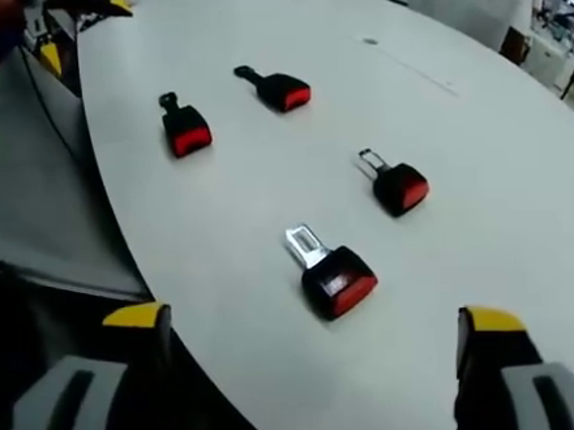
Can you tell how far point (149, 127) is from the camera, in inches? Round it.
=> Point (149, 127) sits about 13in away.
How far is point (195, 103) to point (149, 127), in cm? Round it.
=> Looks like 8cm.
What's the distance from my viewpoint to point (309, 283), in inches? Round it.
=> Roughly 8in.
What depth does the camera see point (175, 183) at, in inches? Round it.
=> Estimated at 11in.
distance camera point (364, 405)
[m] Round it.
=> I'd say 0.17m.
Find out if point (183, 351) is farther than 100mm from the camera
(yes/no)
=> Yes.
